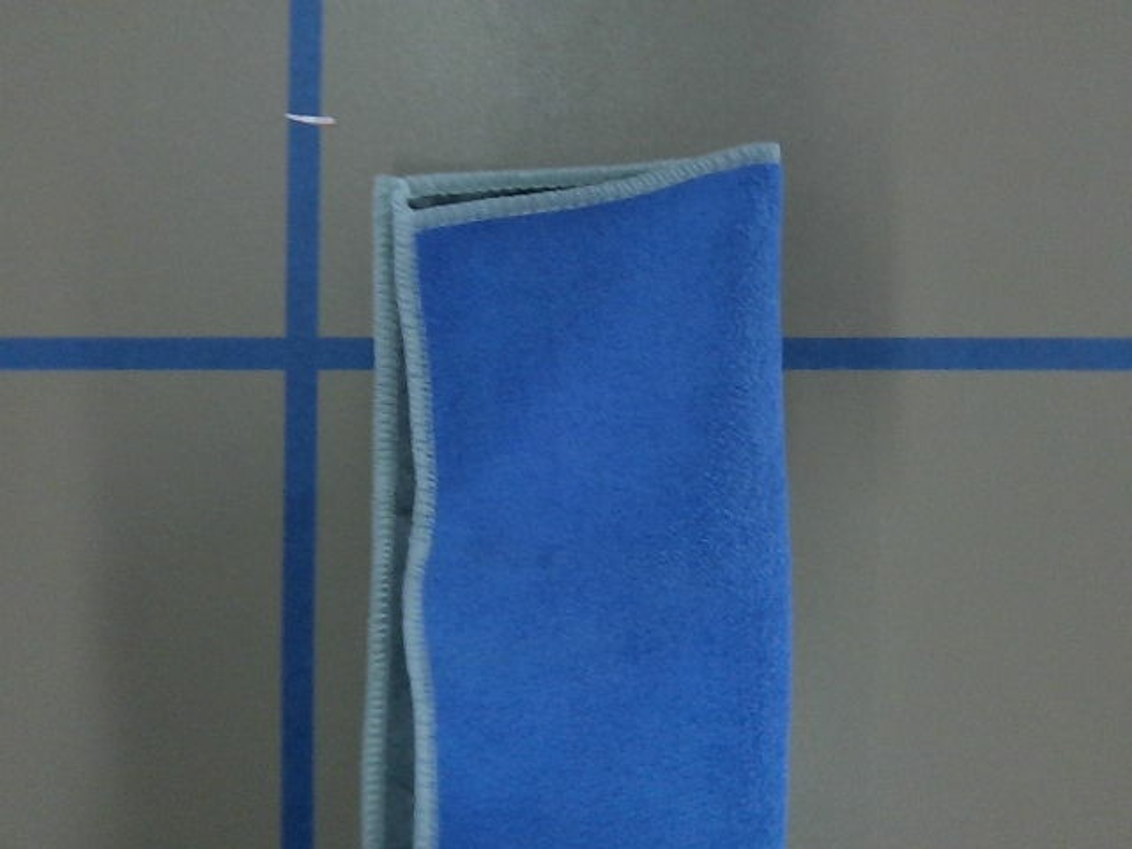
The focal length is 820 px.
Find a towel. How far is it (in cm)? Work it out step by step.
Pixel: (579, 671)
Endpoints: (374, 496), (786, 496)
Apparent size = 786 - 374 = 412 px
True size ≈ 12.3 cm
Distance = focal length × true size / apparent size = 820 × 12.3 / 412 = 24.5 cm
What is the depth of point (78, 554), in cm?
25.4
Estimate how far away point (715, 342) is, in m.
0.240
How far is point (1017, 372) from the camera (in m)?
0.254
